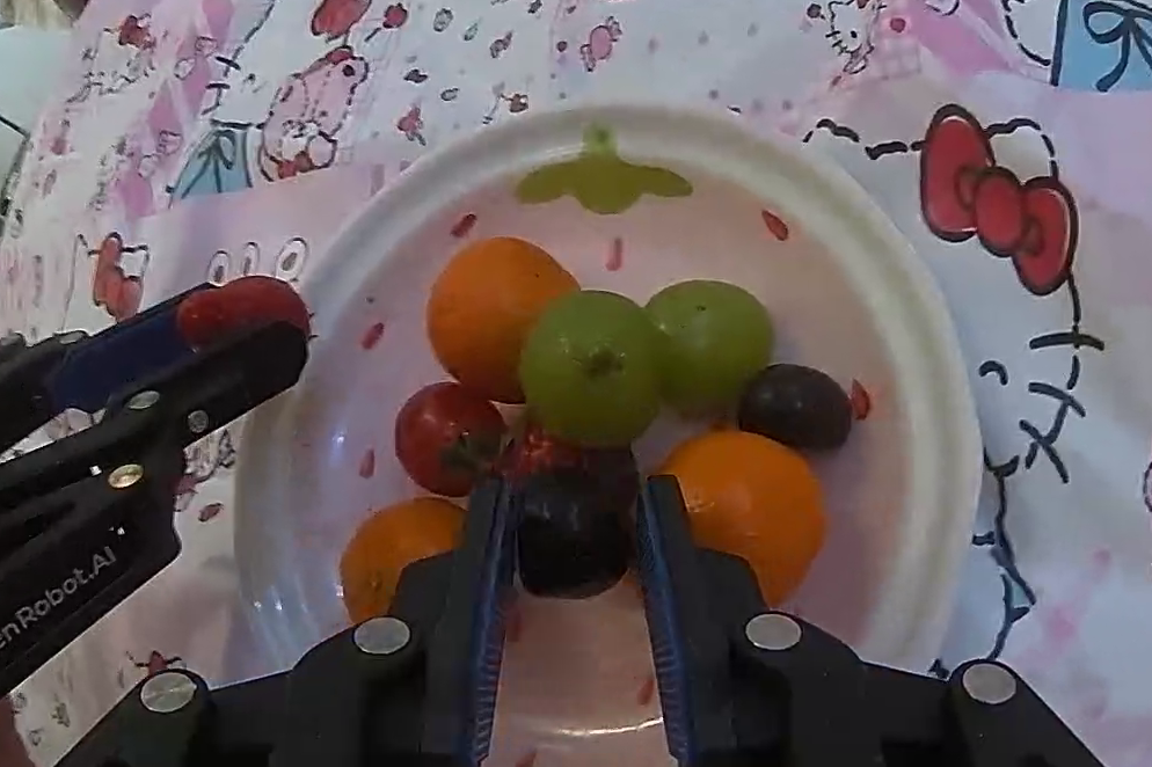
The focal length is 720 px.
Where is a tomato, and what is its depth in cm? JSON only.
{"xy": [447, 435], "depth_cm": 17.2}
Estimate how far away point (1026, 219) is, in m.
0.139
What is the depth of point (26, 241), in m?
0.321
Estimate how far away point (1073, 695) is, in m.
0.106
